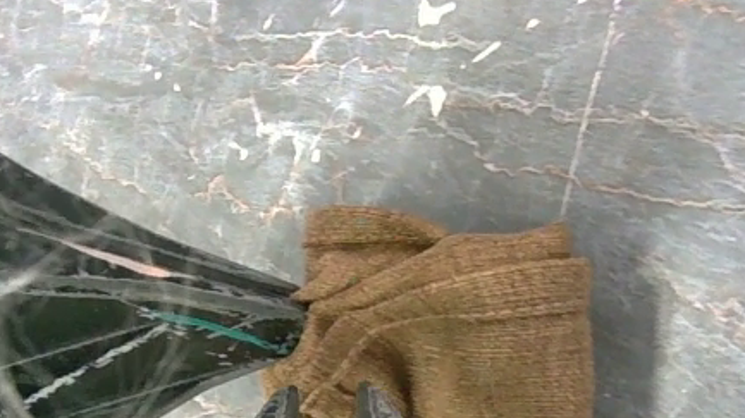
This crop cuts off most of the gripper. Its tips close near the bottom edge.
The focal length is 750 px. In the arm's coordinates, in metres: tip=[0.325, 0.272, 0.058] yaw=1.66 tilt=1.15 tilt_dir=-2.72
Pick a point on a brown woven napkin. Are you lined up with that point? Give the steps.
Brown woven napkin: pixel (448, 313)
Spot straight below the gripper: (435, 410)
Gap right in the image: about 0.008 m
Gap up in the image: about 0.022 m
Image right, in the arm's axes = (cos(yaw), sin(yaw)) = (cos(1.66), sin(1.66)) = (-0.089, 0.996)
Image up, in the arm's axes = (-sin(yaw), cos(yaw)) = (-0.996, -0.089)
Move = gap right * image right + gap up * image up = 0.008 * (-0.089, 0.996) + 0.022 * (-0.996, -0.089) = (-0.023, 0.006) m
Target = tip + move = (0.325, 0.272) + (-0.023, 0.006) = (0.302, 0.278) m
Length of the move = sqrt((-0.023)^2 + 0.006^2) = 0.024 m
Lined up (within 0.02 m)? 0.024 >= 0.02, so no
